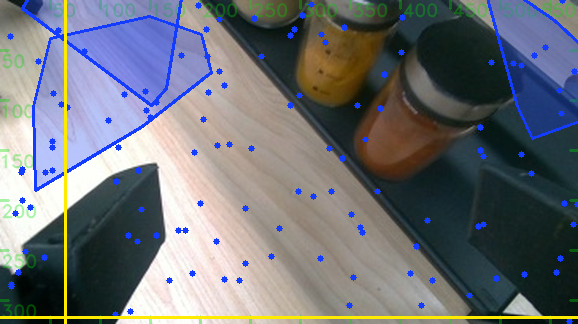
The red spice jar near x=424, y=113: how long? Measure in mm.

Around 125mm.

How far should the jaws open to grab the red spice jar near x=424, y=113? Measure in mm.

Around 55mm.

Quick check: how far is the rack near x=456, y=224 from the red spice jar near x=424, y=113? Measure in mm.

Around 127mm.

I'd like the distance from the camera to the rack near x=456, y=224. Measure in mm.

Around 274mm.

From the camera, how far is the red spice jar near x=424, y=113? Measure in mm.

Around 194mm.

